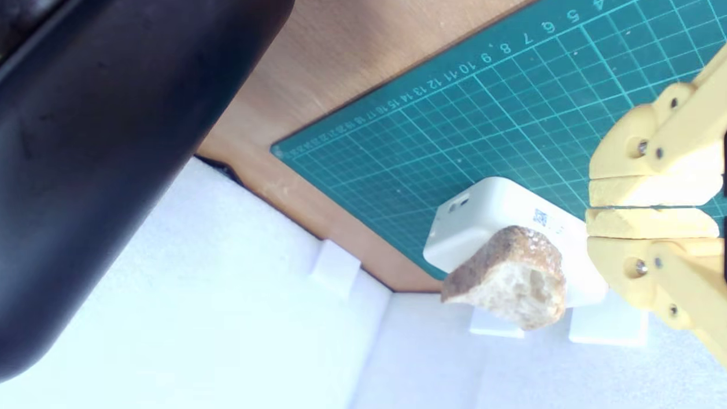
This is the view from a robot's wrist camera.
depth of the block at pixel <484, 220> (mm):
372
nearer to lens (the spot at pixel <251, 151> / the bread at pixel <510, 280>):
bread at pixel <510, 280>
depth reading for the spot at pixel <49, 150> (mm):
144
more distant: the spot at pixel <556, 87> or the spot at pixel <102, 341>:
spot at pixel <102, 341>
